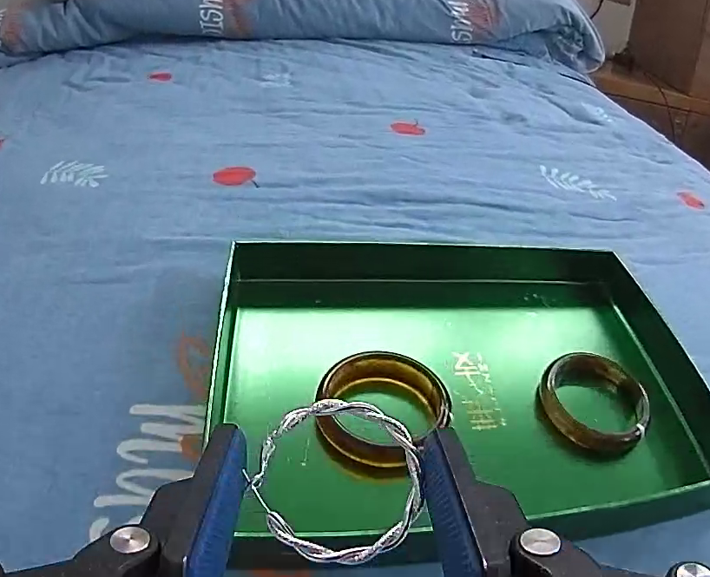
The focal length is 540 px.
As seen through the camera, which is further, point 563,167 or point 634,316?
point 563,167

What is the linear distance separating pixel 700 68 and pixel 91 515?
1.83m

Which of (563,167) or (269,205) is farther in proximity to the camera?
(563,167)

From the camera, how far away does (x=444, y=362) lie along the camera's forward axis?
0.33m

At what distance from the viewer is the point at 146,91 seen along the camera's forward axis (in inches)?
29.21

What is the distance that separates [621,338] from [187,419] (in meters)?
0.31

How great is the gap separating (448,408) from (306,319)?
0.386 ft

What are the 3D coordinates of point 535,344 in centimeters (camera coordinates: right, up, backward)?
(12.5, -3.8, -35.3)

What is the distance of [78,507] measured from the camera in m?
0.23

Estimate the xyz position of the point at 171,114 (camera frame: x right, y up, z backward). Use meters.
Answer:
(-0.245, 0.235, -0.665)

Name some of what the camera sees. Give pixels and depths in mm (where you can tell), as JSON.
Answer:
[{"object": "twisted silver bangle", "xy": [410, 520]}, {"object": "blue bedspread", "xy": [63, 316], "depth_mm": 340}, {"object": "green tray", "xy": [627, 494]}]

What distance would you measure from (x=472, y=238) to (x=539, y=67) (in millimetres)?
830

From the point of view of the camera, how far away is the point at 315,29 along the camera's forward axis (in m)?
1.04

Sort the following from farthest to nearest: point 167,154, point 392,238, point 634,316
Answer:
point 167,154
point 392,238
point 634,316

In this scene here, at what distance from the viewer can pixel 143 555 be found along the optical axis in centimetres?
7.3

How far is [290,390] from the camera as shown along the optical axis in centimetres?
30.7

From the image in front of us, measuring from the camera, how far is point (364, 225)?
1.535 ft

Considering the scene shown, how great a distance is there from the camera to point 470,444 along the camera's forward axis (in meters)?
0.28
